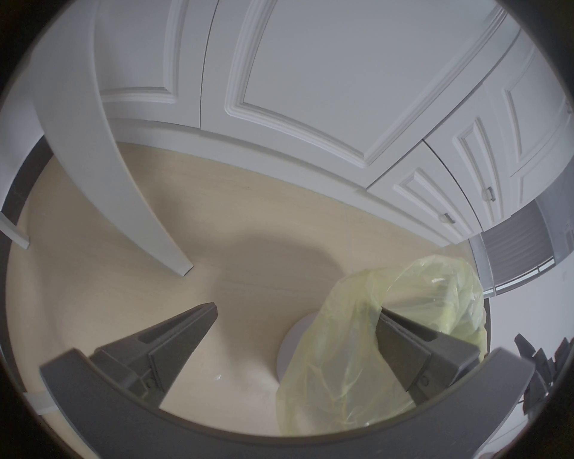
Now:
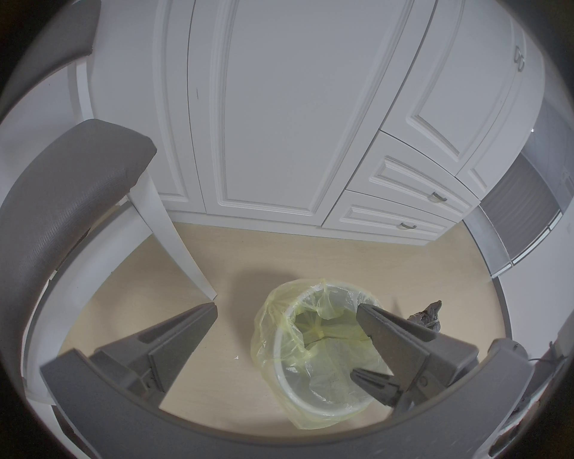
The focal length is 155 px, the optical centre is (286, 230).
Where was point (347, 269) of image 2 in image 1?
[382, 256]
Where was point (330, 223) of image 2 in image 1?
[379, 188]
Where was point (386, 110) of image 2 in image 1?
out of view
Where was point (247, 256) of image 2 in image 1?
[254, 210]
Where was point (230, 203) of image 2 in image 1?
[245, 115]
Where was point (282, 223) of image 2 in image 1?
[315, 171]
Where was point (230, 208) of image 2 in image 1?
[244, 123]
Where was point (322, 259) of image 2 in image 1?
[355, 236]
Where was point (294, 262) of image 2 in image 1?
[321, 233]
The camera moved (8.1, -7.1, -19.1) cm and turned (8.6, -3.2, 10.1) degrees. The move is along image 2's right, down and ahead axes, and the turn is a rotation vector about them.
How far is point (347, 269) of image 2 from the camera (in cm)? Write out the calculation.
Same point in image 1: (382, 256)
Lens distortion: too large to triangulate
Depth ≈ 57.4 cm
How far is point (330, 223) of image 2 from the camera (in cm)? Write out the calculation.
Same point in image 1: (379, 188)
Lens distortion: too large to triangulate
Depth ≈ 54.7 cm
